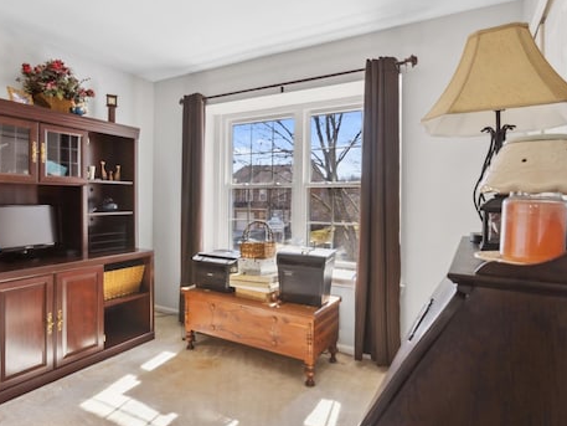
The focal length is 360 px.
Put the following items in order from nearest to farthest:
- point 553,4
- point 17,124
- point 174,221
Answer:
point 553,4 → point 17,124 → point 174,221

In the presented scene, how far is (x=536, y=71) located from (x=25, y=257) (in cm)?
315

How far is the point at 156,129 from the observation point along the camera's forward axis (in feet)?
12.8

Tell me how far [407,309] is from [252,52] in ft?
8.16

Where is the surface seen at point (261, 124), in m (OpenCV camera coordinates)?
(-0.23, -0.89, 3.62)

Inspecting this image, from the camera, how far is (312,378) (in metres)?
2.51

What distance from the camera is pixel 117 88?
11.6 ft

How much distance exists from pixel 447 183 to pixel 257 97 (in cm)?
175

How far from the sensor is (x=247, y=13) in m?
2.53

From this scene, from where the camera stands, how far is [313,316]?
8.30 ft

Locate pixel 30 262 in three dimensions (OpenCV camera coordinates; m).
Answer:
(-1.80, 0.35, 2.49)

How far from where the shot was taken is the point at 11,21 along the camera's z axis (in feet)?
8.37

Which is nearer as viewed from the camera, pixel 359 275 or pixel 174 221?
pixel 359 275

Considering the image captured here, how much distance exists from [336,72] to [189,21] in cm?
121

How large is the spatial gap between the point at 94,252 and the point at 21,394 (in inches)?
42.4

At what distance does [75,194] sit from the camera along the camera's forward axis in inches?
114

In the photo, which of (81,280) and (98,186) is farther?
(98,186)

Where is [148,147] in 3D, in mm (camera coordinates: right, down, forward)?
(-1489, -724, 3874)

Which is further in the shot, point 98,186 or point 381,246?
point 98,186

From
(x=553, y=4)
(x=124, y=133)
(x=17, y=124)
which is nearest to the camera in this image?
(x=553, y=4)

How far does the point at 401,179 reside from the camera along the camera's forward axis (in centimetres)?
277

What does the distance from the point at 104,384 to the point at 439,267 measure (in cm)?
246

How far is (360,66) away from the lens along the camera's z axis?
287 cm
